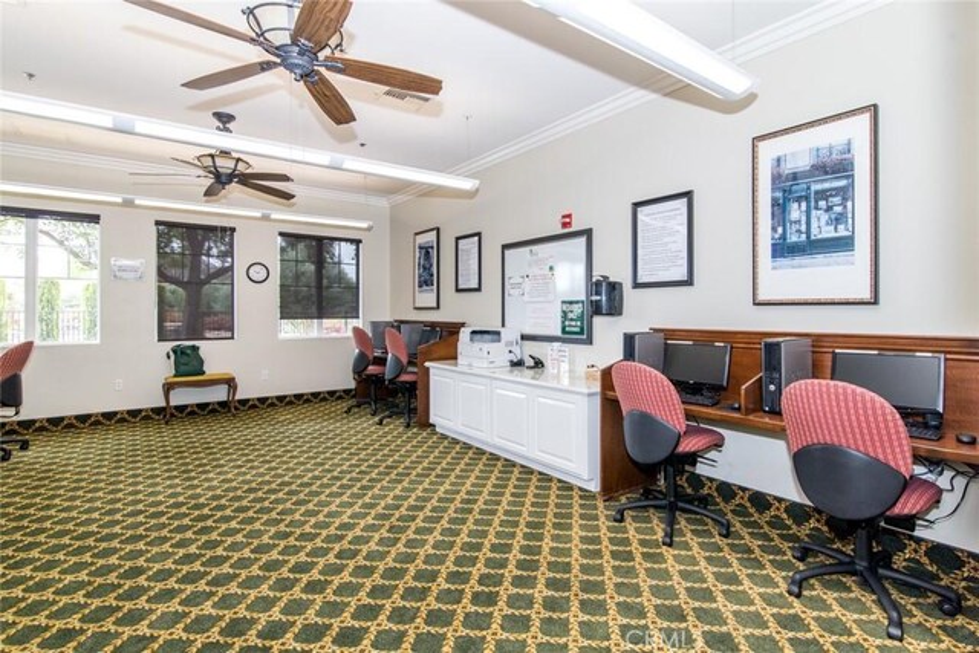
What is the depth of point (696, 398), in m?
3.180
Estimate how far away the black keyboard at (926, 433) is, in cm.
227.9
